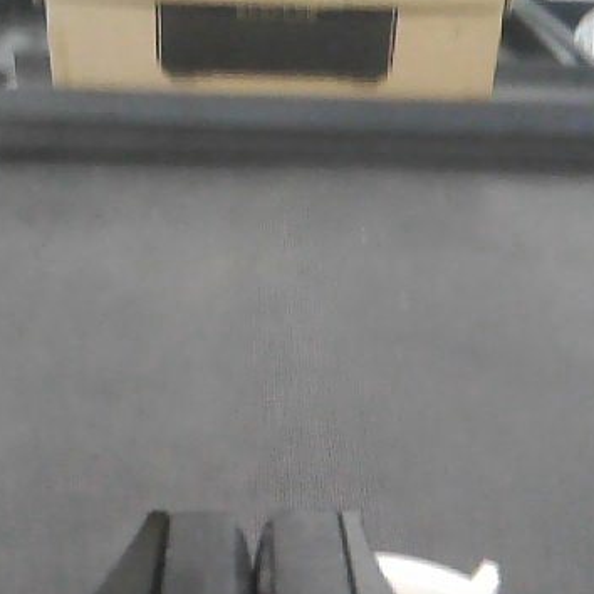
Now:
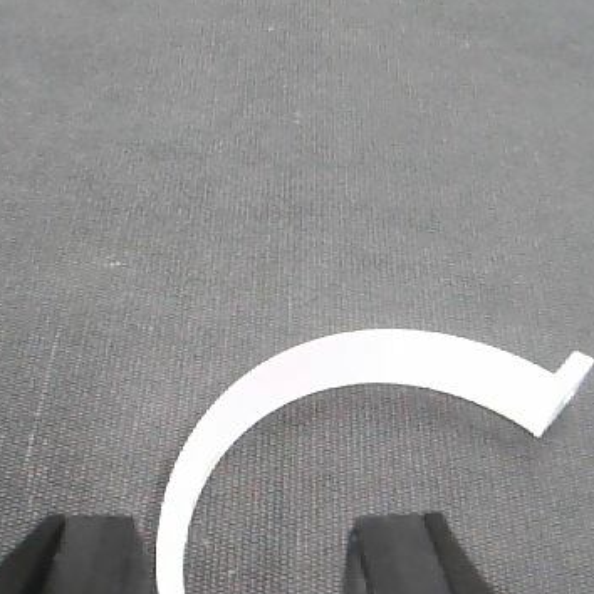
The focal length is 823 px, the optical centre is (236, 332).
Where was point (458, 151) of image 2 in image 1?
[398, 430]
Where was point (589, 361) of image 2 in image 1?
[495, 574]
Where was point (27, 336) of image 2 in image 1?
[92, 587]
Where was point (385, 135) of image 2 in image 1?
[343, 422]
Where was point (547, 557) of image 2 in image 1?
out of view
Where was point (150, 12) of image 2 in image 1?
[169, 349]
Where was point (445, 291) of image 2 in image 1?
[394, 533]
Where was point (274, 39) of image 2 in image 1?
[259, 360]
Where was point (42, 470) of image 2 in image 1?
out of view
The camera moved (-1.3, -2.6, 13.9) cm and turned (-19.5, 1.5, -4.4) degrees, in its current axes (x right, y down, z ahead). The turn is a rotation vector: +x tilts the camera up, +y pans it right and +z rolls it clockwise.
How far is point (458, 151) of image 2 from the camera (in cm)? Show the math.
Match in image 1: (398, 430)
Lens distortion: small
Corrected for the turn = (398, 430) rotated by (19.5, -1.5, 4.4) degrees = (381, 159)
Disparity in x = 381 − 458 = -77 px
Pixels from centre = 381 − 236 = 145 px
Depth = (focal length × move right − pixels from centre × move ahead) ÷ disparity = (823 × (-1.3) − 145 × 13.9) ÷ (-77) = (-1069.9 − 2015.5) ÷ (-77) = -3085.4 ÷ (-77) = 40.1 cm
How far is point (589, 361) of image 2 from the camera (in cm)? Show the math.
Match in image 1: (495, 574)
Lens distortion: small
Corrected for the turn = (495, 574) rotated by (19.5, -1.5, 4.4) degrees = (453, 304)
Disparity in x = 453 − 589 = -136 px
Pixels from centre = 453 − 236 = 217 px
Depth = (focal length × move right − pixels from centre × move ahead) ÷ disparity = (823 × (-1.3) − 217 × 13.9) ÷ (-136) = (-1069.9 − 3016.3) ÷ (-136) = -4086.2 ÷ (-136) = 30.0 cm
